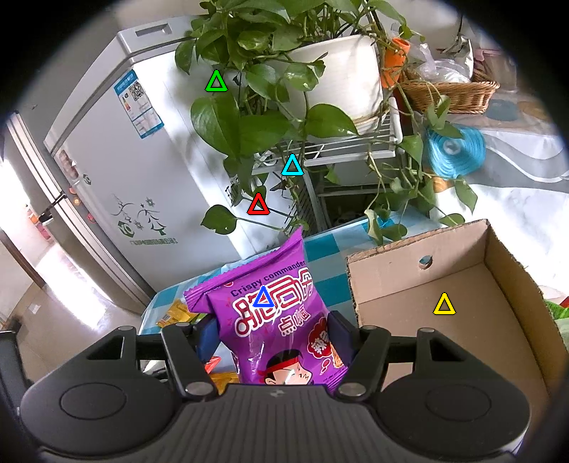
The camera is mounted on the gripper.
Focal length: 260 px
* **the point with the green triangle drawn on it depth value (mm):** 417
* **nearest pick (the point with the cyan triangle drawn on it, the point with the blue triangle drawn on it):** point with the blue triangle drawn on it
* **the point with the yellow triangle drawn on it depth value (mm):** 261
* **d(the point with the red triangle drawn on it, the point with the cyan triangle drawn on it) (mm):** 198
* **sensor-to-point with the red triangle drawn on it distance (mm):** 542
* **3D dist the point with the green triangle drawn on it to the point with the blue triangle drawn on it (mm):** 457
